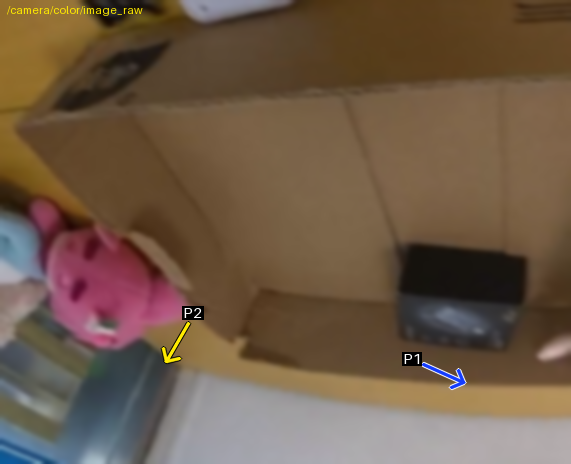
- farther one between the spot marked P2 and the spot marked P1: spot marked P2
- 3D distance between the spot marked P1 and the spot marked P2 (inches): 33
